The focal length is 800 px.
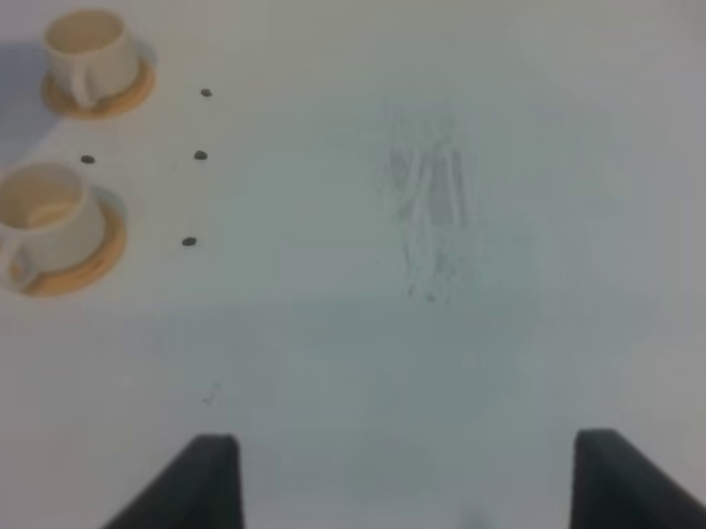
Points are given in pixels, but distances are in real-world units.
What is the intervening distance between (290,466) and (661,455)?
17.3 centimetres

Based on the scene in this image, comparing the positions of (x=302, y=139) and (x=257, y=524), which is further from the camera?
(x=302, y=139)

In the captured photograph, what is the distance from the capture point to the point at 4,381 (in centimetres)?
40.8

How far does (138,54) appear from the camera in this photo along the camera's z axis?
0.562 metres

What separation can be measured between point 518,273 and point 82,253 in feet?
0.781

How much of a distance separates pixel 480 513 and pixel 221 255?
0.202 metres

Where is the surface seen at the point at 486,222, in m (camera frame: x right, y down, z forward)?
(0.079, -0.025, 0.468)

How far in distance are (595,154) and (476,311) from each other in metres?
0.150

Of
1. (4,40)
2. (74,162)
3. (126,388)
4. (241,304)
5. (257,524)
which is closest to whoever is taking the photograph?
(257,524)

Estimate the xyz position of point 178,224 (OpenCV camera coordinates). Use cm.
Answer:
(-10.3, -2.4, 47.3)

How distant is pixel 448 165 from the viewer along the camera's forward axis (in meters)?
0.499

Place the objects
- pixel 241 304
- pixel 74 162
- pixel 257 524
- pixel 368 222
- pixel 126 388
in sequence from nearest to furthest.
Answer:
pixel 257 524
pixel 126 388
pixel 241 304
pixel 368 222
pixel 74 162

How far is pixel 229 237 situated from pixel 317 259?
0.177ft

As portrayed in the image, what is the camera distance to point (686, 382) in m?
0.396

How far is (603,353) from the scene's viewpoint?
1.338ft

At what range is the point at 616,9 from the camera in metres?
0.601

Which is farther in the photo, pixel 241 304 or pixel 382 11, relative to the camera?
pixel 382 11

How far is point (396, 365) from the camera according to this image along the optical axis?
40.7 cm

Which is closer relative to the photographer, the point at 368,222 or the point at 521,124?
the point at 368,222

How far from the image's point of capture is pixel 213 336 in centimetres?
42.2

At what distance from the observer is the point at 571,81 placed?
0.549 m

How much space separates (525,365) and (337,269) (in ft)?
0.383

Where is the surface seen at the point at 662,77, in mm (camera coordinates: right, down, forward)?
(214, -129, 549)
